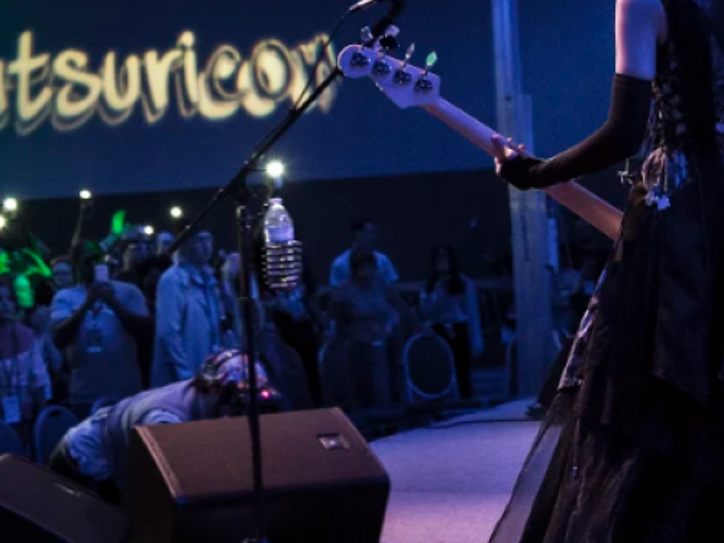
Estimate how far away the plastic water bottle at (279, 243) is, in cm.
339.6
